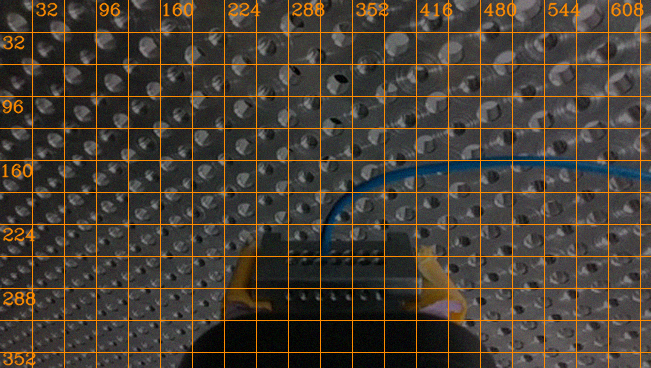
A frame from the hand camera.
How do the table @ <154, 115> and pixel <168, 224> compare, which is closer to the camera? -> the table @ <154, 115>
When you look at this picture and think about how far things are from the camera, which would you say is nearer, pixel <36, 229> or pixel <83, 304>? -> pixel <36, 229>
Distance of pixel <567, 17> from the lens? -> approximately 15.5 centimetres
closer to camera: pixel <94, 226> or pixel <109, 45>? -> pixel <109, 45>
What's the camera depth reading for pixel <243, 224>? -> approximately 24.9 centimetres
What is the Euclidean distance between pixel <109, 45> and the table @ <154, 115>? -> approximately 3.4 centimetres
